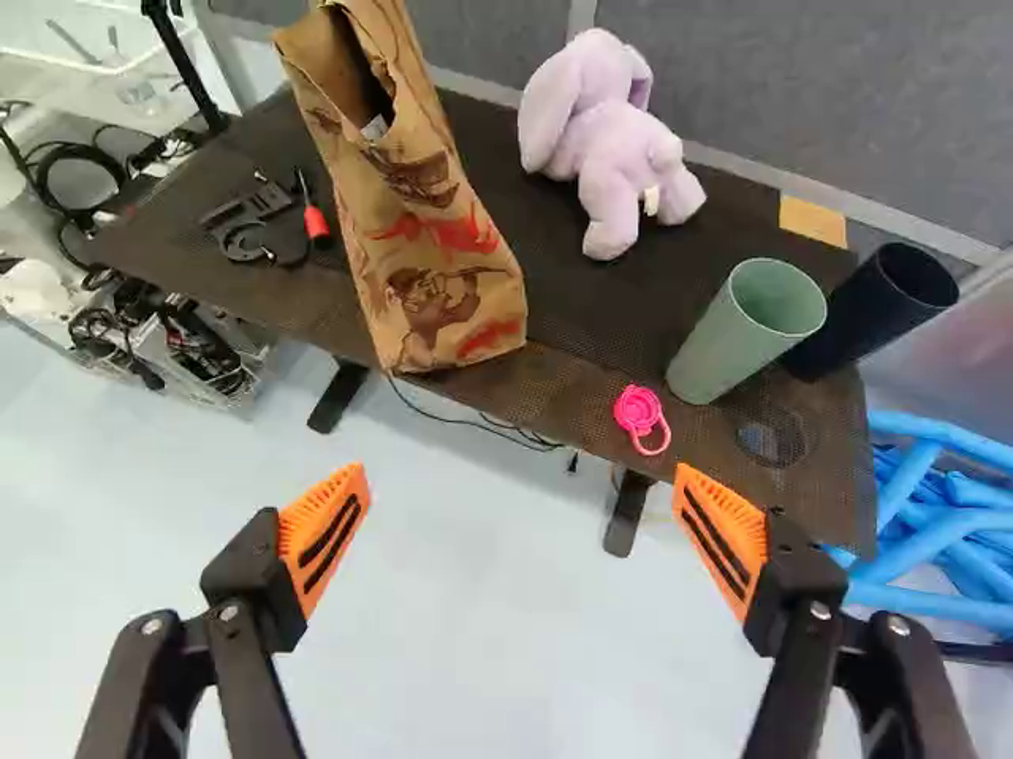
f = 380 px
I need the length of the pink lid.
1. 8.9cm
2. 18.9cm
1.

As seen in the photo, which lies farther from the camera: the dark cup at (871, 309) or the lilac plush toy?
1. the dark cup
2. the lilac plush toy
2.

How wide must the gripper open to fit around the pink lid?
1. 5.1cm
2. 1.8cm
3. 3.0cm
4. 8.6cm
1.

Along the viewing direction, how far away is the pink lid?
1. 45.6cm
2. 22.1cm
1.

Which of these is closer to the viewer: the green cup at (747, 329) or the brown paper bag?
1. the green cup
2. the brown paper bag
2.

